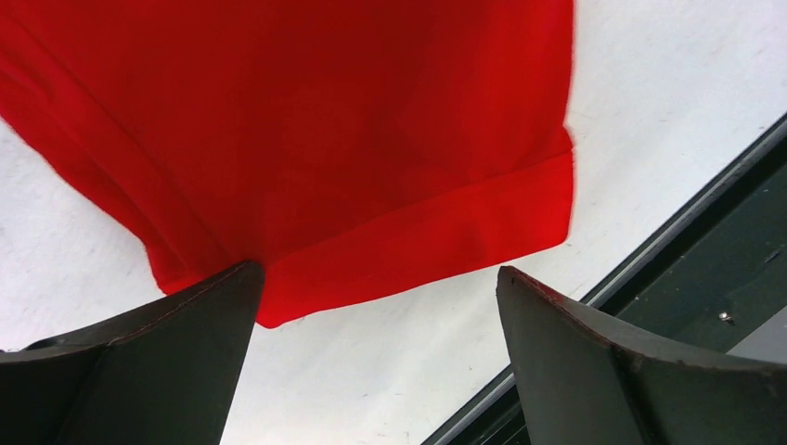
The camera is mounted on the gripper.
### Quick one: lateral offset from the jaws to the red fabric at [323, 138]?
Left 2.0 centimetres.

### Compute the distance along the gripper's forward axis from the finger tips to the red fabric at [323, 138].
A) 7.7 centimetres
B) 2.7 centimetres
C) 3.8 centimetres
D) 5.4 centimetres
C) 3.8 centimetres

